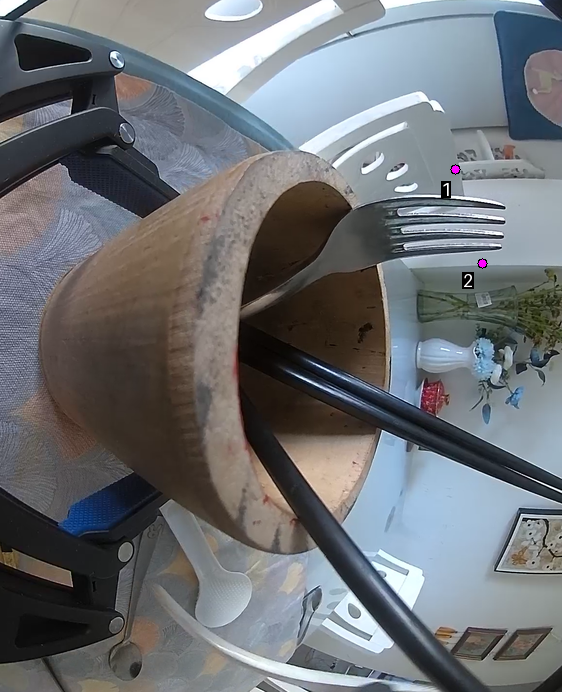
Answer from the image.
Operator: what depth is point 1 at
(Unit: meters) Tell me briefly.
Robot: In this image, the depth of point 1 is roughly 0.398 m.
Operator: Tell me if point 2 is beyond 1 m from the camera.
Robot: No.
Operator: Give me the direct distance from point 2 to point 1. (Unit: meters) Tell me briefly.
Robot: The distance of point 2 from point 1 is about 0.268 m.
